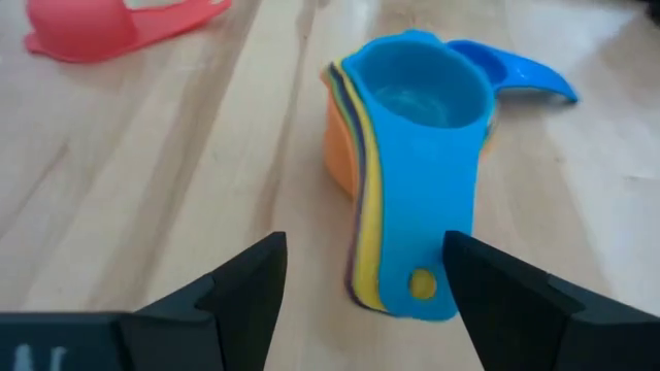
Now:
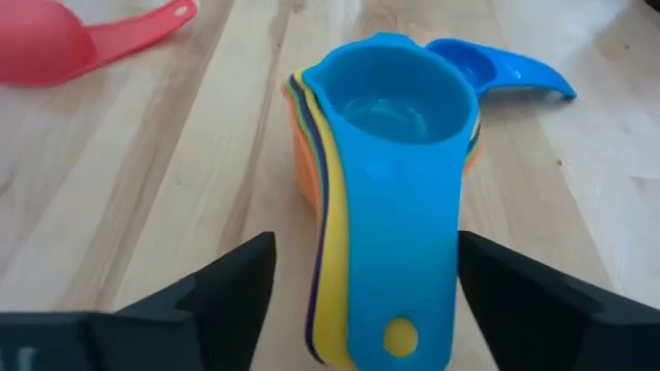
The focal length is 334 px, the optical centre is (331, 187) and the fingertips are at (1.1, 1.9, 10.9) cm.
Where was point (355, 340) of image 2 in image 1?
[384, 286]
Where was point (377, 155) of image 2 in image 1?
[410, 135]
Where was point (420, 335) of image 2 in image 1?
[438, 283]
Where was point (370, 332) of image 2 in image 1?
[398, 279]
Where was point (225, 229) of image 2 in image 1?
[259, 203]
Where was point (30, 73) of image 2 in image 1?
[79, 50]
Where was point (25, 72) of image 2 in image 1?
[74, 49]
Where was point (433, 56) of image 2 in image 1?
[455, 53]
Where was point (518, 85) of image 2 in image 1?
[525, 86]
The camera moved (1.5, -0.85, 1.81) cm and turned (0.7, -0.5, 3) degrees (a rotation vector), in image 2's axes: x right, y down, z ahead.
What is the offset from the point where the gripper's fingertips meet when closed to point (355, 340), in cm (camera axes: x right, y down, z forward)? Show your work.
Same point in image 1: (384, 286)
Lens distortion: small
Without the rotation = (384, 286) rotated by (-0.7, 0.5, -3) degrees = (392, 288)
Parallax in y = 288 - 340 = -52 px
Pixels from centre = 288 - 187 = 101 px
Depth = (focal length × move down - pixels from centre × move ahead) / parallax = (334 × (-0.85) - 101 × 1.81) / (-52) = (-283.9 - 182.81) / (-52) = -466.71 / (-52) = 9.0 cm
Right of the camera = (x - centre x) × depth / focal length = (355 - 331) × 9.0 / 334 = 0.6 cm
Down from the camera = (y - centre y) × depth / focal length = (340 - 187) × 9.0 / 334 = 4.1 cm
Offset = (right, down, depth) - fingertips = (0.6, 4.1, 9.0) - (1.1, 1.9, 10.9) = (-0.5, 2.2, -1.9) cm
If I closed now, would that point be between the fingertips? maybe
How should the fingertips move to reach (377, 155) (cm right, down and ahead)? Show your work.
Same point in image 1: (410, 135)
Lens distortion: small
Without the rotation = (410, 135) rotated by (-0.7, 0.5, -3) degrees = (410, 135)
Parallax in x = 410 - 377 = 33 px
Pixels from centre = 410 - 331 = 79 px
Depth = (focal length × move right - pixels from centre × move ahead) / parallax = (334 × 1.5 - 79 × 1.81) / 33 = (501 - 142.99) / 33 = 358.01 / 33 = 10.8 cm
Right of the camera = (x - centre x) × depth / focal length = (377 - 331) × 10.8 / 334 = 1.5 cm
Down from the camera = (y - centre y) × depth / focal length = (155 - 187) × 10.8 / 334 = -1.0 cm
Offset = (right, down, depth) - fingertips = (1.5, -1.0, 10.8) - (1.1, 1.9, 10.9) = (0.4, -2.9, -0.1) cm
If I closed now, would that point be between the fingertips? no
